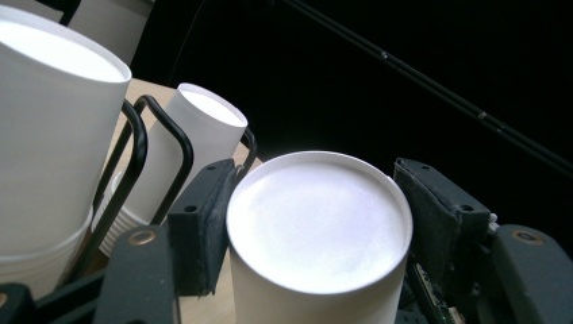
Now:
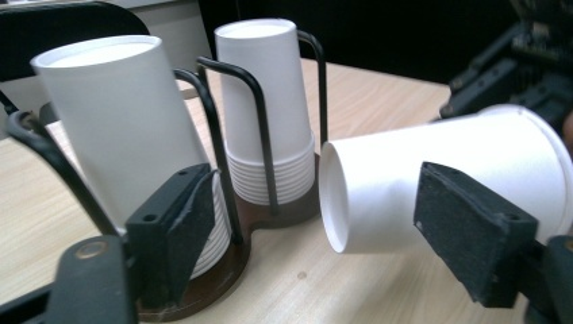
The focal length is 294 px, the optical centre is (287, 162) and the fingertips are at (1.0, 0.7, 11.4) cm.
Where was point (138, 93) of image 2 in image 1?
[78, 115]
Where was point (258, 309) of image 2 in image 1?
out of view
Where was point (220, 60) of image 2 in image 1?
[167, 111]
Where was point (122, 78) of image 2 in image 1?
[73, 94]
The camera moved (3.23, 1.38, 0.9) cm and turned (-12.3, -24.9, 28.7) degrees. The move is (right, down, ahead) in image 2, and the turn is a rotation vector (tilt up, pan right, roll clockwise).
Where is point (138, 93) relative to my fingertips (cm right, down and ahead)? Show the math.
Match in image 1: (78, 115)
Lens distortion: small
Without the rotation = (78, 115) rotated by (12.3, 24.9, -28.7) degrees = (215, 127)
Shift in x = 215 - 138 = 77 px
Pixels from centre = 215 - 287 = -72 px
Depth = (focal length * move right - pixels from centre * move ahead) / shift = (294 * 3.23 - (-72) * 0.9) / 77 = (949.62 - (-64.8)) / 77 = 1014.42 / 77 = 13.2 cm
Right of the camera = (x - centre x) * depth / focal length = (138 - 287) * 13.2 / 294 = -6.7 cm
Down from the camera = (y - centre y) * depth / focal length = (93 - 162) * 13.2 / 294 = -3.1 cm
From the fingertips = (right, down, depth) - fingertips = (-6.7, -3.1, 13.2) - (1.0, 0.7, 11.4) = (-7.7, -3.8, 1.8) cm
Between the fingers? no
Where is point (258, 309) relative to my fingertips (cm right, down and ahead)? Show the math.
Match in image 1: out of view, so can't triangulate
Estimated depth: about 18.8 cm
Right of the camera = (x - centre x) * depth / focal length = (258 - 287) * 18.8 / 294 = -1.9 cm
Down from the camera = (y - centre y) * depth / focal length = (309 - 162) * 18.8 / 294 = 9.4 cm
From the fingertips = (right, down, depth) - fingertips = (-1.9, 9.4, 18.8) - (1.0, 0.7, 11.4) = (-2.9, 8.7, 7.4) cm
Between the fingers? no
